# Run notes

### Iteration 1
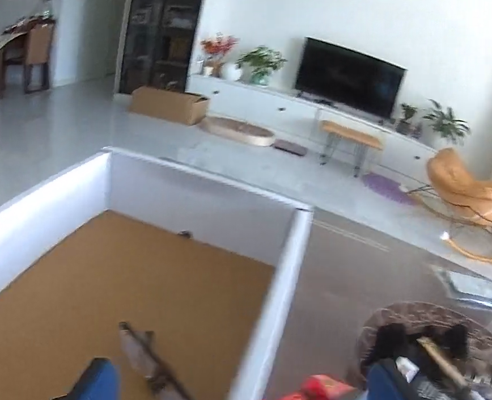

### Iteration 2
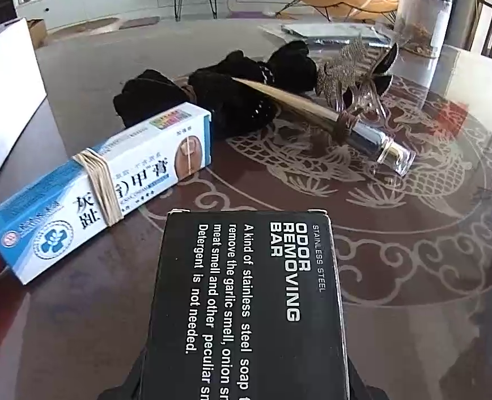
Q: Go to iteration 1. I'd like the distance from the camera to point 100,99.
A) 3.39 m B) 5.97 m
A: A
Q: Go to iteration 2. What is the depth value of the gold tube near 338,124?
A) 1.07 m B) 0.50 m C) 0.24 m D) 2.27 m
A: C
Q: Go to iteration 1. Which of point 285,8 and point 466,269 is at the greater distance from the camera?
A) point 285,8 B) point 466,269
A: A
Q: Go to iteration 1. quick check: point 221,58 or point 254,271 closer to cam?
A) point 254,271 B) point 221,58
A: A
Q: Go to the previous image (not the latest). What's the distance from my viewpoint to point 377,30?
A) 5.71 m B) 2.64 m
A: B
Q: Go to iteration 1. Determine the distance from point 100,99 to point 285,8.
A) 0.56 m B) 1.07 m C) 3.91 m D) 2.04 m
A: D
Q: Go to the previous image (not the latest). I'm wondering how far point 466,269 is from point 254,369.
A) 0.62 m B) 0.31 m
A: A
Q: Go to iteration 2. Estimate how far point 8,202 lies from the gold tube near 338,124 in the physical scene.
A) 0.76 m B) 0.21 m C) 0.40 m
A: B
